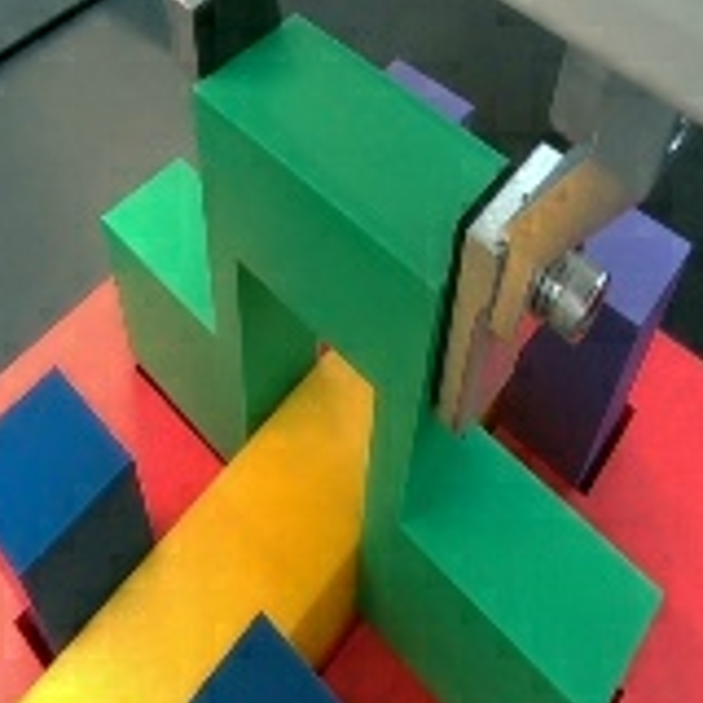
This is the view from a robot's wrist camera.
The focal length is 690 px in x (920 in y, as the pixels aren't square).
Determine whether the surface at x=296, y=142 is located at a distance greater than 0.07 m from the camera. Yes
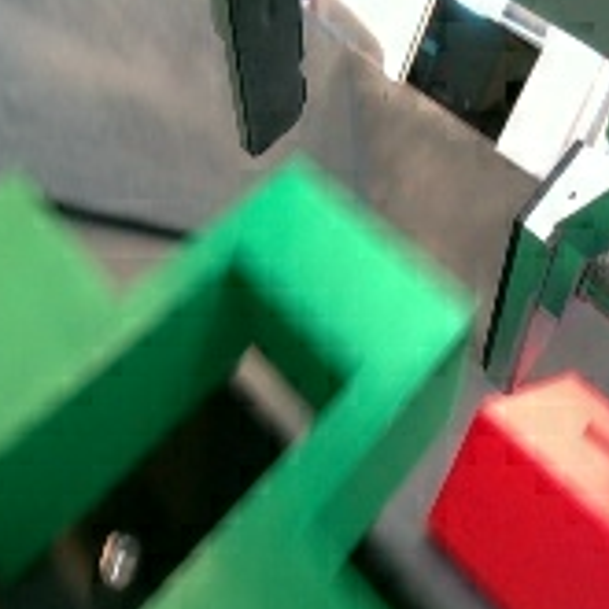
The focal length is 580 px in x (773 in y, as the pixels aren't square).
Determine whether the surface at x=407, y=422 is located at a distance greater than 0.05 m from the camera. Yes
